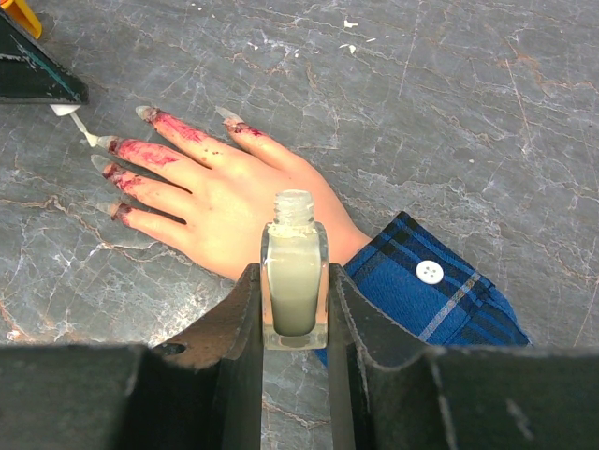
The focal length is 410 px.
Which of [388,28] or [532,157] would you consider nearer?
[532,157]

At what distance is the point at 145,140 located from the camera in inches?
10.72

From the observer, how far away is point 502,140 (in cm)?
27.5

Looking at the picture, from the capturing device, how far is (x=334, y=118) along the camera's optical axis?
280 millimetres

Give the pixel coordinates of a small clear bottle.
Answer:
(293,244)

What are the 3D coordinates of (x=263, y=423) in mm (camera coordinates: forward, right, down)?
(209, -19, 103)

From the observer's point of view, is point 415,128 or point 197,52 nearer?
point 415,128

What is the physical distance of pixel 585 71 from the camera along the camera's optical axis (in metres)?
0.299

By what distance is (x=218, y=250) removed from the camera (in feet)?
0.692

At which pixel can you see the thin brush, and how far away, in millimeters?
(80,127), 274 millimeters

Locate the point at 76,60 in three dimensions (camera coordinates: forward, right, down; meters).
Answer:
(0.297, -0.164, -0.121)

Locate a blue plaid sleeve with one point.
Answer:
[441,291]

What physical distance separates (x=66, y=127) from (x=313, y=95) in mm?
171

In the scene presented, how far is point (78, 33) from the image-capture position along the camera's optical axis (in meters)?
0.307

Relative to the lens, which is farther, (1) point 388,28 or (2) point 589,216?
(1) point 388,28

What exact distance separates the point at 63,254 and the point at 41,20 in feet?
0.649

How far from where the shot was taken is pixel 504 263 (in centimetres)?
24.3

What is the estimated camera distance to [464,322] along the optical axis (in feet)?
0.579

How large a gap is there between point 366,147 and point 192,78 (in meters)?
0.135

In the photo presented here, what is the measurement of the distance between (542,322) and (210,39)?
0.969 feet
